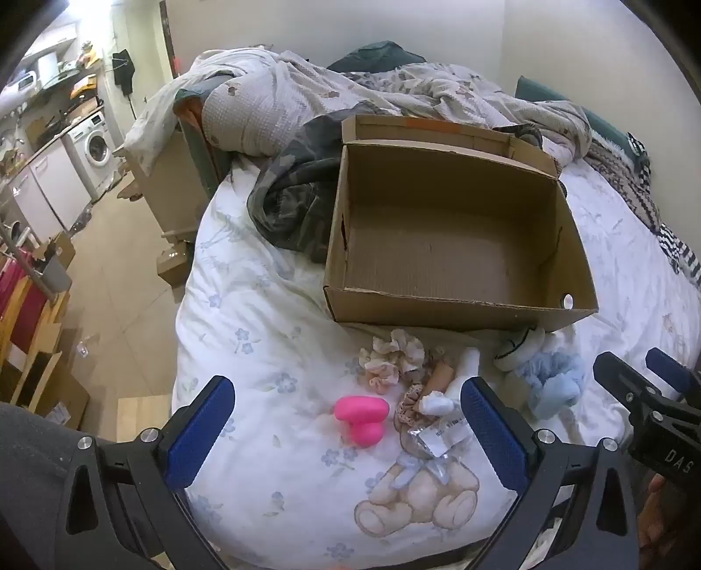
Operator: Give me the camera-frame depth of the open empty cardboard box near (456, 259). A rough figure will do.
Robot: 32 centimeters
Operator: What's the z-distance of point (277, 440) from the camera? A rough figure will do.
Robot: 22 centimeters
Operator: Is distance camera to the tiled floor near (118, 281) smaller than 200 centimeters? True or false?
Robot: true
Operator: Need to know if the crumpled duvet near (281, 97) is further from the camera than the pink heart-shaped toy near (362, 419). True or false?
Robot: true
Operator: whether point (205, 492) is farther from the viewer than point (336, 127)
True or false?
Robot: false
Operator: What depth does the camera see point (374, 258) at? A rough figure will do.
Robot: 33 centimeters
